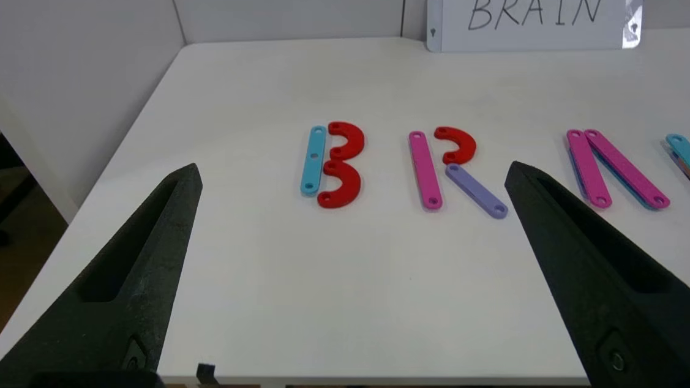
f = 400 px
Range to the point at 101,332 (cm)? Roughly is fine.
It's about 7 cm away.
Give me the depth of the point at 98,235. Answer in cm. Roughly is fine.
I'd estimate 39 cm.
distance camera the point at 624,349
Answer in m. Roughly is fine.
That's 0.08 m.
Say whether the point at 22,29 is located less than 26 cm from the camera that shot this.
No
